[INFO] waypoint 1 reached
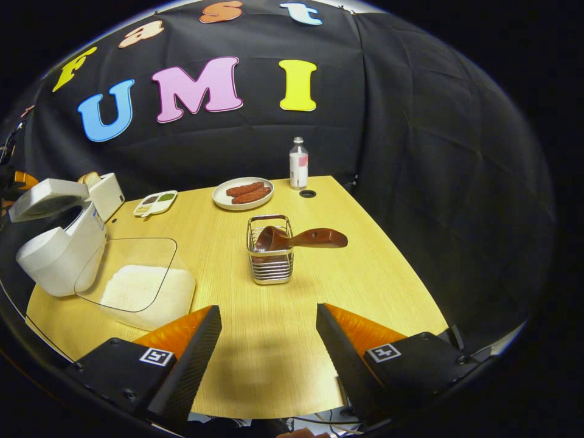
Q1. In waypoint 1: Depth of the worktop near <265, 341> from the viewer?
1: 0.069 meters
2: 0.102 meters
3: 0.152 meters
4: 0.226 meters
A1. 4: 0.226 meters

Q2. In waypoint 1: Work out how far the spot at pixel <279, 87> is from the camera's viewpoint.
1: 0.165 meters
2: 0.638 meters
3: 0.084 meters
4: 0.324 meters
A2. 2: 0.638 meters

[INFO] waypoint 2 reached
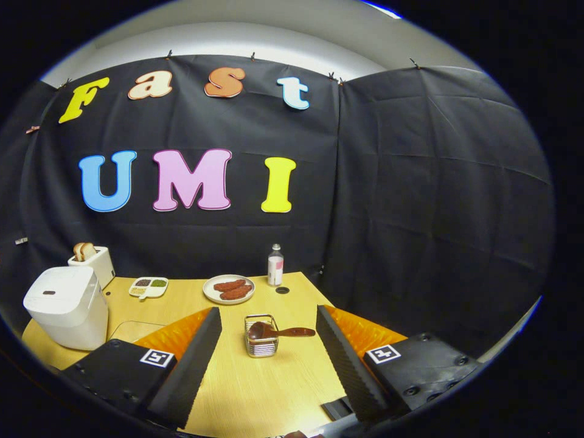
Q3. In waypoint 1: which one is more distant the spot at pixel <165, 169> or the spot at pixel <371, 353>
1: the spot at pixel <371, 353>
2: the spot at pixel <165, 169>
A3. 2: the spot at pixel <165, 169>

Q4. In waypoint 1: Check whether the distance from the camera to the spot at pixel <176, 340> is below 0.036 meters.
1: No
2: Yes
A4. 1: No

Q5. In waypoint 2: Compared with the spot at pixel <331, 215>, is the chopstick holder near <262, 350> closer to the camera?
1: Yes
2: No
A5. 1: Yes

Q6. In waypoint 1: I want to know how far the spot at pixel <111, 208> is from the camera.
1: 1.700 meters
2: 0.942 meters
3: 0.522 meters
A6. 3: 0.522 meters

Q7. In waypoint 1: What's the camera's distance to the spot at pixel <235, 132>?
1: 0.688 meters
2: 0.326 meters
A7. 1: 0.688 meters

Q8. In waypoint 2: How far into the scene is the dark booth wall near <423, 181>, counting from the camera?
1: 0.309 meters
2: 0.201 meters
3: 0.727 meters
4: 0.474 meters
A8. 3: 0.727 meters

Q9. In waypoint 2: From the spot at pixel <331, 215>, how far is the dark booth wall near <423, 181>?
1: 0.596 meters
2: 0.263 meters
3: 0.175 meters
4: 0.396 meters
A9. 1: 0.596 meters

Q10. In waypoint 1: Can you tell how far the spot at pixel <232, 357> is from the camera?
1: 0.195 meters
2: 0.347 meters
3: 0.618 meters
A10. 1: 0.195 meters

